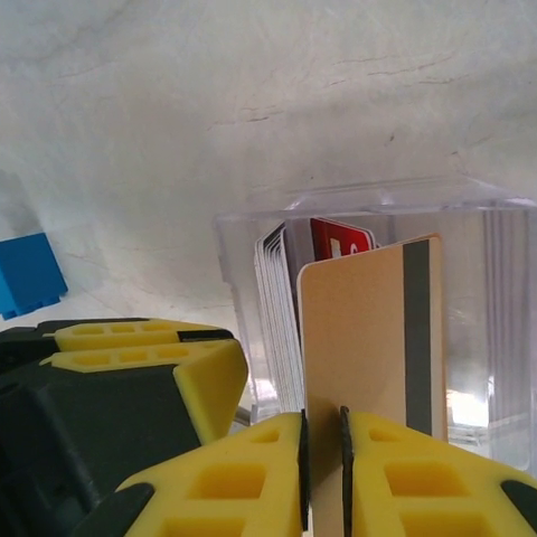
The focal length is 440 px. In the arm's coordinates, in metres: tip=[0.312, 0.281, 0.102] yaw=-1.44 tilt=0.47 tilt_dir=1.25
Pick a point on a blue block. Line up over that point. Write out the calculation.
Blue block: pixel (16, 273)
Where the gripper would land: (327, 432)
Error right in the picture ≈ -0.221 m
Error up in the picture ≈ -0.004 m
Picture right, in the arm's axes = (cos(yaw), sin(yaw)) = (cos(-1.44), sin(-1.44)) = (0.130, -0.991)
Picture up, in the arm's axes = (-sin(yaw), cos(yaw)) = (0.991, 0.130)
Move = error right × picture right + error up × picture up = -0.221 × (0.130, -0.991) + (-0.004) × (0.991, 0.130) = (-0.033, 0.218) m
Goal = tip + move = (0.312, 0.281) + (-0.033, 0.218) = (0.279, 0.499) m
Length of the move = √((-0.033)² + 0.218²) = 0.220 m
Already lined up (within 0.02 m)? 0.220 ≥ 0.02, so no
